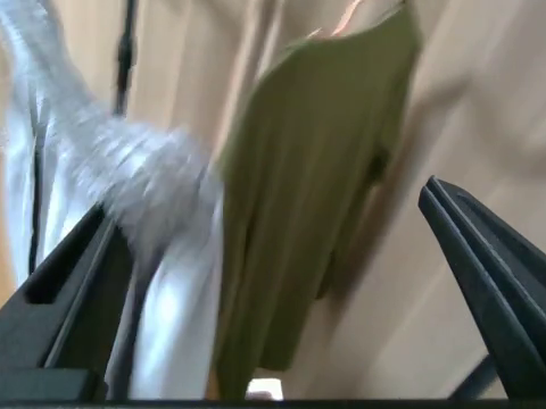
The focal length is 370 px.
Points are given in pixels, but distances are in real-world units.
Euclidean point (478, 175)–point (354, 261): 265 millimeters
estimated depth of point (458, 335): 651 millimeters
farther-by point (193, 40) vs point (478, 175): 166 millimeters
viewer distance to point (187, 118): 815 millimeters
